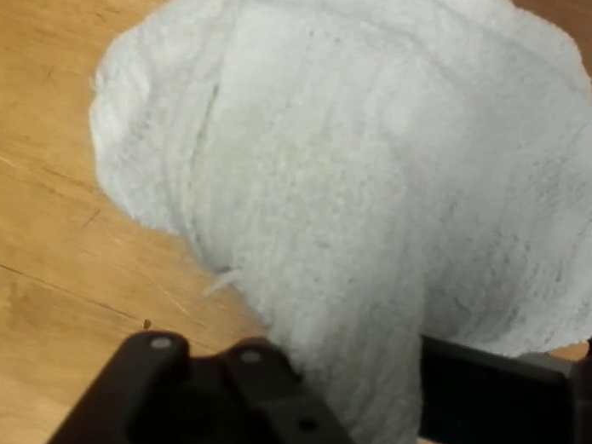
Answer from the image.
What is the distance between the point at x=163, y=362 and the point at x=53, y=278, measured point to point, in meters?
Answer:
0.309
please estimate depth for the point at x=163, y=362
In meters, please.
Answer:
0.113
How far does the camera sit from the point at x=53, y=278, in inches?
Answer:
15.4
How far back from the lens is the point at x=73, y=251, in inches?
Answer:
15.3
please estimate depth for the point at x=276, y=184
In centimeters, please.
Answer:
12.8
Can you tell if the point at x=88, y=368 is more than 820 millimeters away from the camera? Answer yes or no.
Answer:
No
